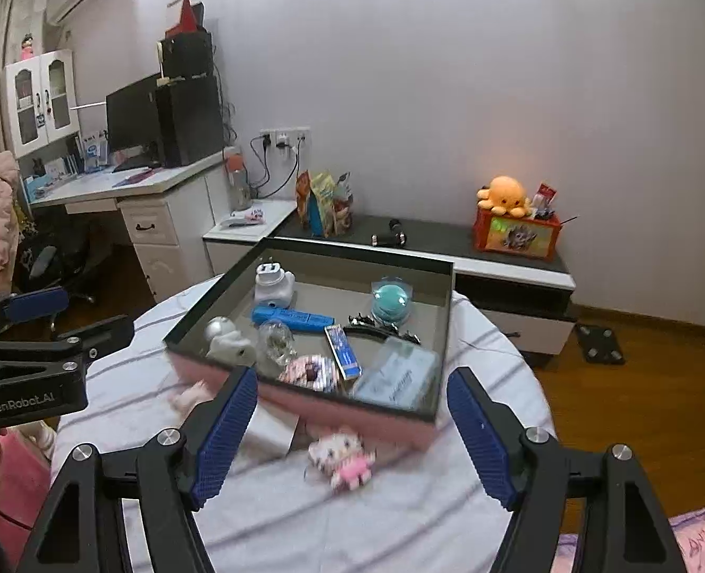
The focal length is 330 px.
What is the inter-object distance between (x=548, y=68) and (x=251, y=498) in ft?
4.826

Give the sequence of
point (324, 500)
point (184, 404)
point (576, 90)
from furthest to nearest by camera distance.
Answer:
1. point (576, 90)
2. point (184, 404)
3. point (324, 500)

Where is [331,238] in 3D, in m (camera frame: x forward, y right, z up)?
(1.245, -0.079, 0.186)

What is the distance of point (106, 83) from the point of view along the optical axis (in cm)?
128.9

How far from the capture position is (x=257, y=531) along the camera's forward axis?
0.196m

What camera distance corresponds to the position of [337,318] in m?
0.405

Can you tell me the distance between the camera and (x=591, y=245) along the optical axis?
1.213 meters

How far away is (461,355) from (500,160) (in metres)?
1.104

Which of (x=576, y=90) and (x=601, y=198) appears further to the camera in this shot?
(x=601, y=198)

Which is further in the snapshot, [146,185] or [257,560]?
[146,185]

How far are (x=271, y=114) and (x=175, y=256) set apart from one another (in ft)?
2.419

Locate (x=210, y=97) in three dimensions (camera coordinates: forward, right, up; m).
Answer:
(1.142, -0.615, 0.819)

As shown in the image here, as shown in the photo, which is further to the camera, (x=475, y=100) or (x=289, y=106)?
(x=289, y=106)

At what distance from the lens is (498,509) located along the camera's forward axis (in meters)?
0.202

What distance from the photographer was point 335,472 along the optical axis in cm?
23.1

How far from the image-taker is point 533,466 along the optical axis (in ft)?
0.210

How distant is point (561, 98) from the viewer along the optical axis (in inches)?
36.32

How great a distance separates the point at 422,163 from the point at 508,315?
0.692 meters

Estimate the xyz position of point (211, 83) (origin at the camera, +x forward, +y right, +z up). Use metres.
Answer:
(1.116, -0.611, 0.883)

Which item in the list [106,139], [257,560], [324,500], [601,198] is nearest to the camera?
[257,560]

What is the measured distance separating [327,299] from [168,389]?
235 millimetres

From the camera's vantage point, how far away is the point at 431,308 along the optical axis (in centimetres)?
41.9

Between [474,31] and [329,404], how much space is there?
131.5 centimetres
